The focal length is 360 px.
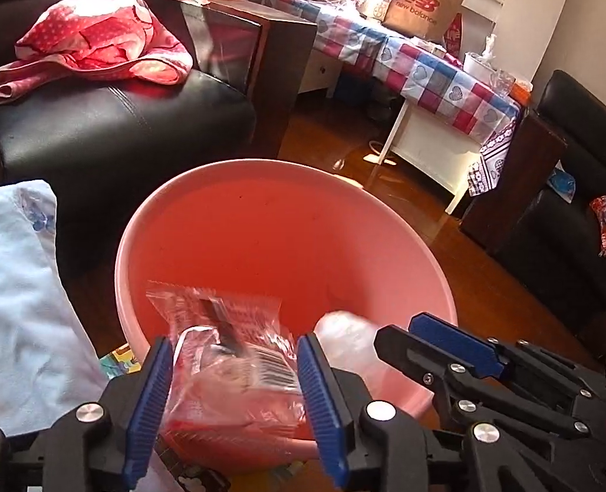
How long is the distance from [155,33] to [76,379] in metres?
0.92

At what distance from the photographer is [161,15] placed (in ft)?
2.68

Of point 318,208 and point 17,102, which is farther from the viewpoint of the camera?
point 17,102

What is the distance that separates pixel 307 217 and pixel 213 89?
1.889ft

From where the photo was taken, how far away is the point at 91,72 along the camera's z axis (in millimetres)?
598

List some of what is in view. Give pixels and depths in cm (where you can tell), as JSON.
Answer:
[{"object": "pink plastic basin", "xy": [282, 169], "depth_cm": 29.4}, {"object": "clear red-printed snack packet", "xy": [235, 372]}, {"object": "crumpled white plastic bag", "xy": [344, 331]}, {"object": "chequered-cloth table", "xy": [418, 66], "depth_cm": 117.3}, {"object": "black armchair", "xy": [99, 125], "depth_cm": 54.0}]

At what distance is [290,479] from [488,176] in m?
1.17

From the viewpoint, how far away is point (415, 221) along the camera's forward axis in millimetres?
1299

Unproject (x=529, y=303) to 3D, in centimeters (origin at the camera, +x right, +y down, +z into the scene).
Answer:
(88.5, 21.0, 119.7)

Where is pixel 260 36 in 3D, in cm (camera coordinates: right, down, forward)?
(-7.3, -44.2, 67.6)

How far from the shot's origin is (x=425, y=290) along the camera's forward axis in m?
0.27

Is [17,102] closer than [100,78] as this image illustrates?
Yes

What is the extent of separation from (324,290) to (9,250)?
0.925 ft

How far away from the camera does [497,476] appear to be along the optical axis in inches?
2.31

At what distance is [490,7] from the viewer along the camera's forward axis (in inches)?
55.62

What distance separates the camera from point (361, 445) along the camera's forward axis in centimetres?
7.3

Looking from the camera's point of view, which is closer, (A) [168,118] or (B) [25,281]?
(B) [25,281]

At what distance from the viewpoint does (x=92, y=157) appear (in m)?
0.52
